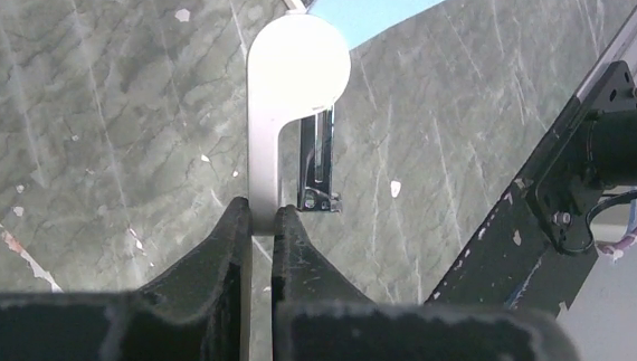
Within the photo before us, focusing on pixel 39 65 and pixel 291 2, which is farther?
pixel 291 2

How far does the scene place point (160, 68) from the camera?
21.6 centimetres

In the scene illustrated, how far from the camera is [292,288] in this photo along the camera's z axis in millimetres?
82

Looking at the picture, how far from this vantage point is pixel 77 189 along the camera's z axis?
19.6 centimetres

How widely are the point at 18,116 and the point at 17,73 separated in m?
0.017

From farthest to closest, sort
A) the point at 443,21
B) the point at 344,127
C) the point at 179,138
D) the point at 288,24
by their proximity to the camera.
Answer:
the point at 443,21 > the point at 344,127 > the point at 179,138 > the point at 288,24

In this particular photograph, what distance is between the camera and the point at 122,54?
206mm

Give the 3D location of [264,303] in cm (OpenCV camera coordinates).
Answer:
(-0.9, 1.9, 7.5)

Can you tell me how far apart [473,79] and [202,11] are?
0.206m

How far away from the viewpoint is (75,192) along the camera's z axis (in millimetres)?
195

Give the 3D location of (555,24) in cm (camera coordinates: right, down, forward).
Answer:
(20.1, -13.3, 41.4)

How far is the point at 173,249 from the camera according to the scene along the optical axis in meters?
0.220

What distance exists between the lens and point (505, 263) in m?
0.364

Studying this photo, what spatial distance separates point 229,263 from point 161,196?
0.134m

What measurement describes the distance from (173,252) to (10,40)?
0.111 metres

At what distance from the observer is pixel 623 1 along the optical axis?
19.26 inches

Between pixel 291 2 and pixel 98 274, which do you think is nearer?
pixel 98 274

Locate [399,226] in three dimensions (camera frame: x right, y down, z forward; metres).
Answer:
(0.049, 0.028, 0.304)

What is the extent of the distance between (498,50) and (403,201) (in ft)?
0.493

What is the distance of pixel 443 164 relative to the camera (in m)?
0.328

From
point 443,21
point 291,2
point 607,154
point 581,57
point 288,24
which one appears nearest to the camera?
point 288,24

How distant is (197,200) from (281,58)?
0.129 meters

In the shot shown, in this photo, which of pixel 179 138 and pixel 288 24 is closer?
pixel 288 24
